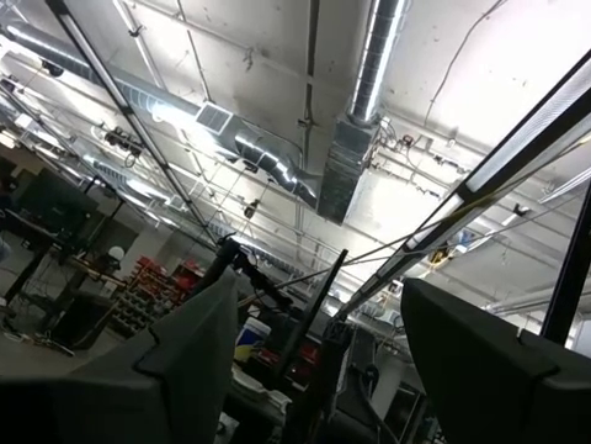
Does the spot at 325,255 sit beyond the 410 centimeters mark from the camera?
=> Yes.
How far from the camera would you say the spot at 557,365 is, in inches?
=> 2.4 inches.
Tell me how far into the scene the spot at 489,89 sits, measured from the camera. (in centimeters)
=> 237.1 centimeters.
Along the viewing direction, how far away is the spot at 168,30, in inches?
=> 126.6 inches.
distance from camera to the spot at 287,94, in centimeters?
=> 320.4 centimeters.
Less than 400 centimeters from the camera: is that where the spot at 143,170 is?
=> No.
